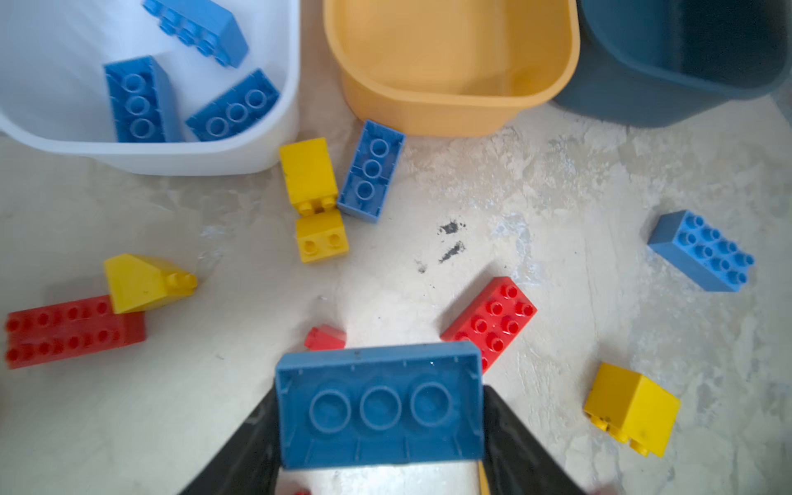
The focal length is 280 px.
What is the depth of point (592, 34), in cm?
18.1
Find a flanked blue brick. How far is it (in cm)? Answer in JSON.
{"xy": [364, 193], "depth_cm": 20.7}
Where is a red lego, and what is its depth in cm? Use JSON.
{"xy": [72, 328], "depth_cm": 17.1}
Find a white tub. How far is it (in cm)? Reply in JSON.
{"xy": [62, 38], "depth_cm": 17.6}
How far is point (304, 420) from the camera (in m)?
0.086
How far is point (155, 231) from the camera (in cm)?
20.1
